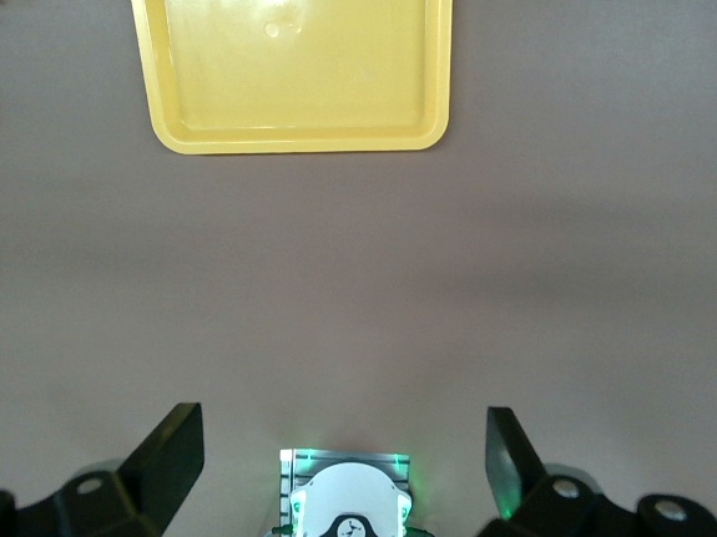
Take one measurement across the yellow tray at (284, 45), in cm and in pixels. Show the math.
Real size: about 33.1 cm
Edges: (140, 46), (449, 46)
Apparent size = 449 - 140 = 309 px
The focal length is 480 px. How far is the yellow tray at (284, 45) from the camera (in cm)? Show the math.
Depth = focal length * real size / apparent size = 480 * 33.1 / 309 = 51.4 cm
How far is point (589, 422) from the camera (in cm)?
72.2
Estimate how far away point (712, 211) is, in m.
0.61
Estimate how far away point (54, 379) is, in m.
0.68
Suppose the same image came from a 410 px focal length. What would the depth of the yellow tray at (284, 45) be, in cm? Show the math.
Depth = focal length * real size / apparent size = 410 * 33.1 / 309 = 43.9 cm
